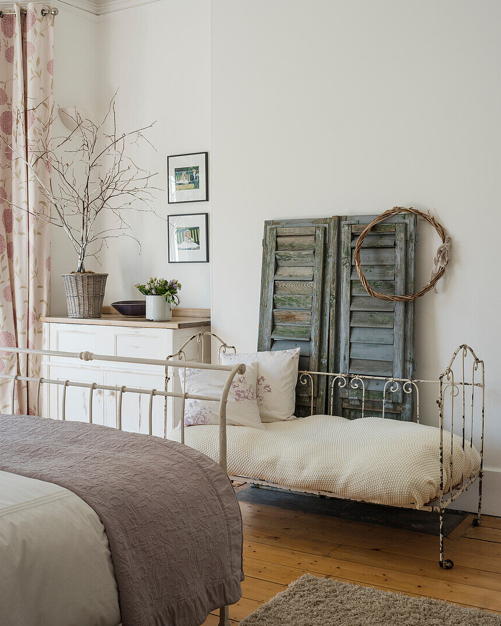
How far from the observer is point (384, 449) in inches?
101

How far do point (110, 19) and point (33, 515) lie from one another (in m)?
3.94

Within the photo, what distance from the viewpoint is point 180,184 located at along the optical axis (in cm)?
418

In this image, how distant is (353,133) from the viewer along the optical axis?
3292mm

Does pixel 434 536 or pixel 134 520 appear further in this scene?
pixel 434 536

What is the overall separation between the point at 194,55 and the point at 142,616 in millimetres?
3535

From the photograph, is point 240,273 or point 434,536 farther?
point 240,273

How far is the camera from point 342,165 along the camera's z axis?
3331mm

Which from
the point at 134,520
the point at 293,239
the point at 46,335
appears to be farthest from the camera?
the point at 46,335

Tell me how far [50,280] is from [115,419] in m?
1.11

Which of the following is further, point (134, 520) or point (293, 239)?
point (293, 239)

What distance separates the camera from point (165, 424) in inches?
120

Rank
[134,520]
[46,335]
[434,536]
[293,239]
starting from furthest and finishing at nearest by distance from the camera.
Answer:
1. [46,335]
2. [293,239]
3. [434,536]
4. [134,520]

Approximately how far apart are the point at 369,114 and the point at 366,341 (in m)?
1.14

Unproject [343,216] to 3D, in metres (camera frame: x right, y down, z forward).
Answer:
(0.48, -0.50, 3.31)

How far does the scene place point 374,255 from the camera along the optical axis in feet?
10.5

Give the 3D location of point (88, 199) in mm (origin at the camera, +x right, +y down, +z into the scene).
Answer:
(-1102, -772, 4416)

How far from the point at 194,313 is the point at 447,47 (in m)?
2.08

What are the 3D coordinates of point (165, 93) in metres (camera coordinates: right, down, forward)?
(-0.55, -1.44, 4.25)

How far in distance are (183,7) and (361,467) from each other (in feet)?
10.3

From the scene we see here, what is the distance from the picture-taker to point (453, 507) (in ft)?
10.1

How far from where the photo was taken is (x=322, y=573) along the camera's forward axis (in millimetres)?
2412

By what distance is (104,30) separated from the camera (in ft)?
14.7
